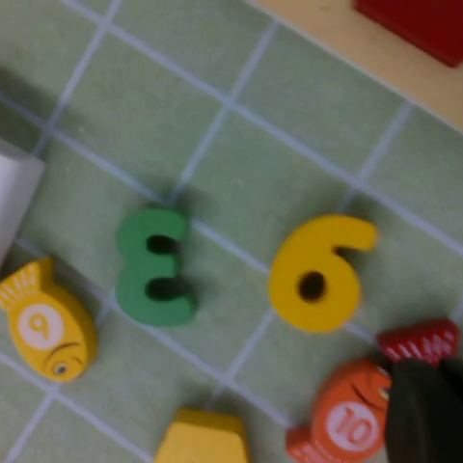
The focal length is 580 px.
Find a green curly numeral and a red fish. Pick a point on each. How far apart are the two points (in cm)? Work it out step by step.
Green curly numeral: at (153, 267), depth ≈ 19.0 cm
Red fish: at (417, 340), depth ≈ 18.8 cm
Difference across the image ≈ 8.8 cm
Depth difference = 19.0 - 18.8 = 0.2 cm
Distance = sqrt(difference across the image^2 + depth difference^2) = sqrt(8.8^2 + 0.2^2) = 8.8 cm
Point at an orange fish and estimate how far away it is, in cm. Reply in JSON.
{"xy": [340, 424], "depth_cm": 19.2}
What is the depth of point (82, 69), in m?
0.198
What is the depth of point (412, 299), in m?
0.192
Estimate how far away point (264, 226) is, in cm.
19.5
